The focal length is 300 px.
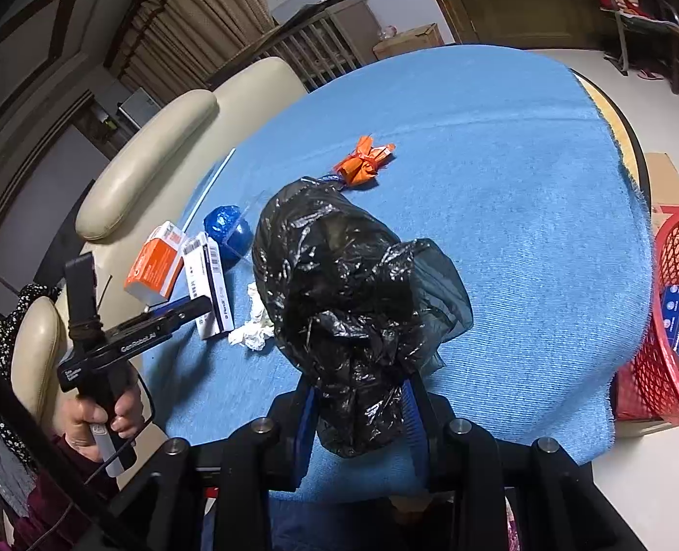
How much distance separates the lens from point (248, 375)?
24.0cm

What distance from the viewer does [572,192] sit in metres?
0.166

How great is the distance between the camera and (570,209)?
6.34 inches

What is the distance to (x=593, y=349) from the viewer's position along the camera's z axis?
11.3 centimetres

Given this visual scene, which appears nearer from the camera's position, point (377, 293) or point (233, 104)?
point (377, 293)

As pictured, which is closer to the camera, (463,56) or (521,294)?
(521,294)

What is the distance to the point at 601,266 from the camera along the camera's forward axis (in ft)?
0.429

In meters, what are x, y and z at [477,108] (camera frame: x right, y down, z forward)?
(0.157, -0.197, 0.281)

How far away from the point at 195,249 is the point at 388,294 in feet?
0.882

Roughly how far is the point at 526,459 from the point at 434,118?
0.353 m

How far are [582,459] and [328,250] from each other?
0.157 meters

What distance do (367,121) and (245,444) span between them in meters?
0.427

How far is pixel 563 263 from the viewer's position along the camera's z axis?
148 mm

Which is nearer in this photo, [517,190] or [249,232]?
[517,190]

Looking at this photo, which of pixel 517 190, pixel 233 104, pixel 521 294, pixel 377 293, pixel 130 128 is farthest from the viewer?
pixel 130 128

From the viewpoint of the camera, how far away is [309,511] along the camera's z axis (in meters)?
0.146

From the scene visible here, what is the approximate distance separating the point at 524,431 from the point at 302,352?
0.388 feet

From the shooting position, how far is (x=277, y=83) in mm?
867

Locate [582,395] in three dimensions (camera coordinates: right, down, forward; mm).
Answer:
(125, 61, 107)

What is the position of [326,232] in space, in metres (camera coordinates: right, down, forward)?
(-0.005, -0.015, 0.102)

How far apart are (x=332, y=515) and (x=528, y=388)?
0.447 feet

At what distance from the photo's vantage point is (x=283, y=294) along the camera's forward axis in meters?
0.102

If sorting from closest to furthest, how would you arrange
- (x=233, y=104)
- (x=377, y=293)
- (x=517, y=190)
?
(x=377, y=293)
(x=517, y=190)
(x=233, y=104)
